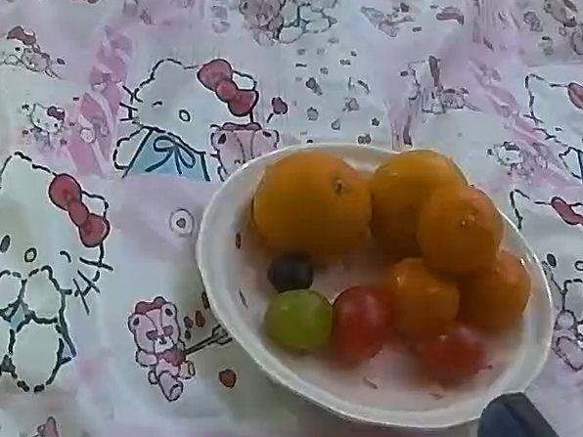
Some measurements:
The green fruit at x=297, y=322: how wide? 32 mm
How far is the cherry tomato at x=363, y=313 from me, looking through this camera? 283 mm
what's the real distance the cherry tomato at x=363, y=313 to the plate at x=384, y=392 40 mm
